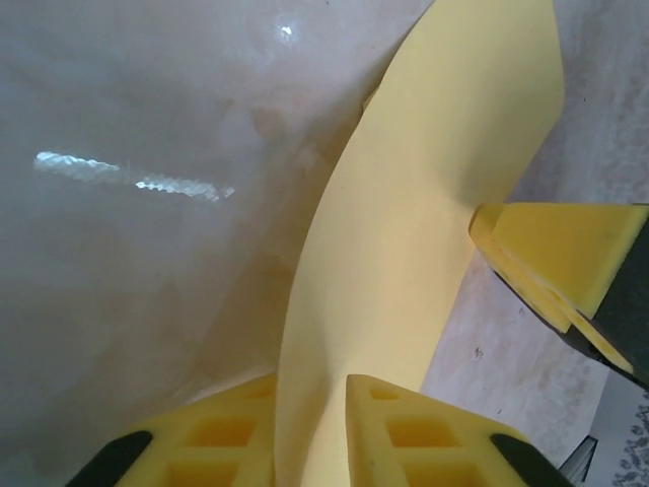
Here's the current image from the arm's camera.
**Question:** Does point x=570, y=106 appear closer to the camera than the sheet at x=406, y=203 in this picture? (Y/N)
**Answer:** N.

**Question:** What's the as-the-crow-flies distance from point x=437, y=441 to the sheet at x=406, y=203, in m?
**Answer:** Just about 0.076 m.

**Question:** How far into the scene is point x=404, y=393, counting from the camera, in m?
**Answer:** Its depth is about 0.080 m.

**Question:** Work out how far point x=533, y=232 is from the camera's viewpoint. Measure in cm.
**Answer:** Its depth is about 12.0 cm.

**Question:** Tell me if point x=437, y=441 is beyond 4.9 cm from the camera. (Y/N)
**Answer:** Y.

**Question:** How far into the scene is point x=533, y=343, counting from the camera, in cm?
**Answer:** Point x=533, y=343 sits about 27.1 cm away.

